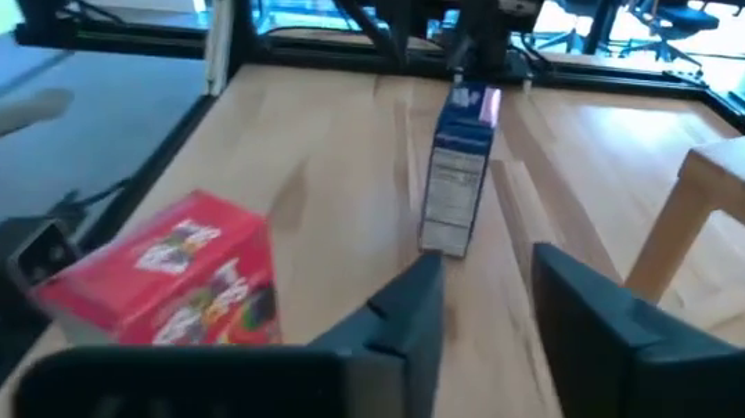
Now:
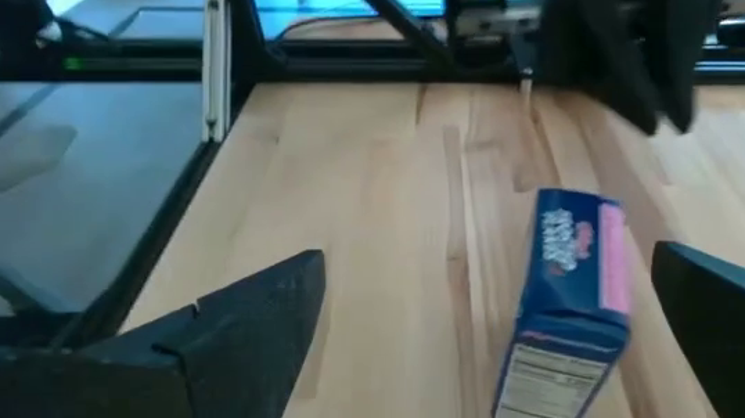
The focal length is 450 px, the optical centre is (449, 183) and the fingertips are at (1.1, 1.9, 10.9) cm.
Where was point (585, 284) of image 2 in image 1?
[472, 112]
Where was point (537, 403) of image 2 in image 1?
[448, 209]
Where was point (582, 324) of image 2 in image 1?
[470, 128]
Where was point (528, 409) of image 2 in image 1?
[443, 217]
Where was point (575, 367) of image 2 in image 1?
[467, 164]
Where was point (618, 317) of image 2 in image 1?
[489, 125]
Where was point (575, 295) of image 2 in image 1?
[466, 116]
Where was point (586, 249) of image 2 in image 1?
[476, 102]
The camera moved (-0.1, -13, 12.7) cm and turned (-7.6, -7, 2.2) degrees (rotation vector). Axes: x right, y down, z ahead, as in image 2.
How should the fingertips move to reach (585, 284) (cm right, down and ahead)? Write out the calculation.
Match in image 1: (472, 112)
Lens distortion: small
Corrected for the turn = (472, 112) rotated by (7.6, 7, -2.2) degrees = (525, 46)
Disparity in y = 46 - 284 = -238 px
Pixels from centre = 46 - 183 = -137 px
Depth = (focal length · move down - pixels from centre · move ahead) / disparity = (450 · (-13) - (-137) · 12.7) / (-238) = (-5850 - (-1739.9)) / (-238) = -4110.1 / (-238) = 17.3 cm
Right of the camera = (x - centre x) · depth / focal length = (585 - 449) · 17.3 / 450 = 5.2 cm
Down from the camera = (y - centre y) · depth / focal length = (284 - 183) · 17.3 / 450 = 3.9 cm
From the fingertips = (right, down, depth) - fingertips = (5.2, 3.9, 17.3) - (1.1, 1.9, 10.9) = (4.1, 2.0, 6.4) cm
Would closing now pinch that exact spot? no
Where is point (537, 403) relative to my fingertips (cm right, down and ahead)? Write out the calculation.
Match in image 1: (448, 209)
Lens distortion: small
Corrected for the turn = (448, 209) rotated by (7.6, 7, -2.2) degrees = (503, 148)
Disparity in y = 148 - 403 = -255 px
Pixels from centre = 148 - 183 = -35 px
Depth = (focal length · move down - pixels from centre · move ahead) / disparity = (450 · (-13) - (-35) · 12.7) / (-255) = (-5850 - (-444.5)) / (-255) = -5405.5 / (-255) = 21.2 cm
Right of the camera = (x - centre x) · depth / focal length = (537 - 449) · 21.2 / 450 = 4.1 cm
Down from the camera = (y - centre y) · depth / focal length = (403 - 183) · 21.2 / 450 = 10.4 cm
From the fingertips = (right, down, depth) - fingertips = (4.1, 10.4, 21.2) - (1.1, 1.9, 10.9) = (3.0, 8.5, 10.3) cm
Would closing now pinch that exact spot? no
